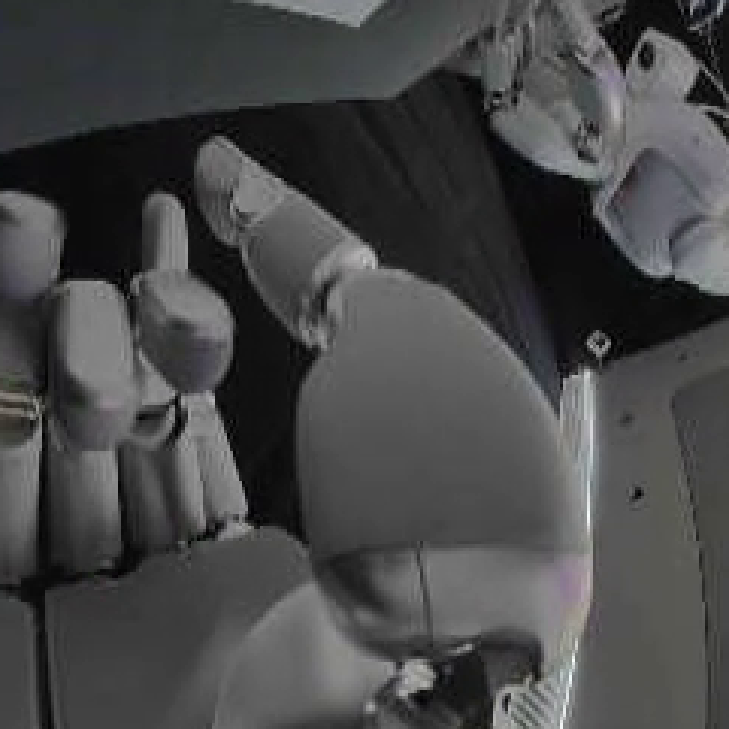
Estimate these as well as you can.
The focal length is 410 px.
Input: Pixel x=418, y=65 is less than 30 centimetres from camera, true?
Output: no
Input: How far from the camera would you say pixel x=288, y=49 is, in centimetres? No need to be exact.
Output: 33
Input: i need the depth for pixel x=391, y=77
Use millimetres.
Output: 617
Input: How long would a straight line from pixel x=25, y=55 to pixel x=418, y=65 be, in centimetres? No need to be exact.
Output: 64
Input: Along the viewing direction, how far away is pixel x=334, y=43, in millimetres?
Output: 379
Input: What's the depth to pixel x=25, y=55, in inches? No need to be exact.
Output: 5
